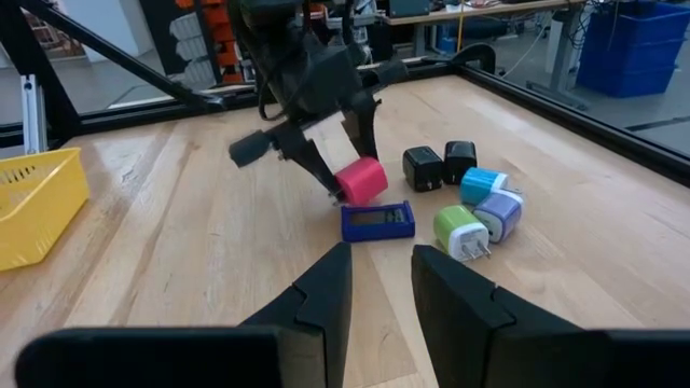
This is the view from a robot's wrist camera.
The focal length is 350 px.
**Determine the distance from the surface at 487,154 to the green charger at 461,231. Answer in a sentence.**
From the surface at 487,154 to the green charger at 461,231 it is 0.191 m.

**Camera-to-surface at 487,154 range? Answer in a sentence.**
The camera is separated from the surface at 487,154 by 0.412 m.

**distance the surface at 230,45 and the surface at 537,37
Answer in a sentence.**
The surface at 230,45 and the surface at 537,37 are 2.883 m apart.

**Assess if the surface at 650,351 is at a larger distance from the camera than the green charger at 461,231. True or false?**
false

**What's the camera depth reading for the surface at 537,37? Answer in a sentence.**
Relative to the camera, the surface at 537,37 sits at a depth of 3.412 m.

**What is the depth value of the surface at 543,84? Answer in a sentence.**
In camera coordinates, the surface at 543,84 has a depth of 3.004 m.

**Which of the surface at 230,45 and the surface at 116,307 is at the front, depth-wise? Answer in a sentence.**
Of the surface at 230,45 and the surface at 116,307, the shallower in depth is the surface at 116,307.

